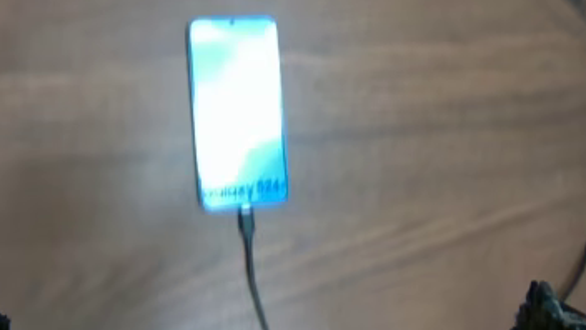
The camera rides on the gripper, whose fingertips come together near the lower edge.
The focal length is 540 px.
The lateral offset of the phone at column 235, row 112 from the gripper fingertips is 26 millimetres left.
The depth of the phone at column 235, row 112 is 452 millimetres.
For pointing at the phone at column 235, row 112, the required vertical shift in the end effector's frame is down.
